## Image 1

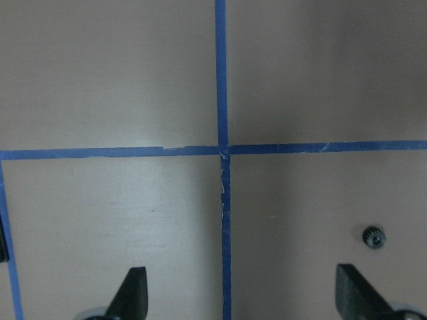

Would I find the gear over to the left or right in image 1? Right.
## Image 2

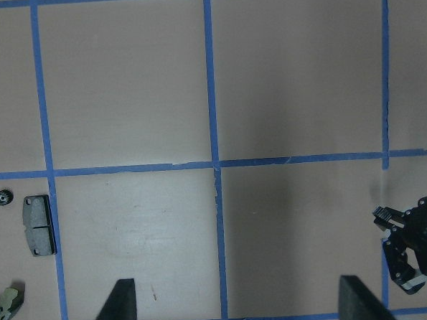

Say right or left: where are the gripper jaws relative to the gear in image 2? Right.
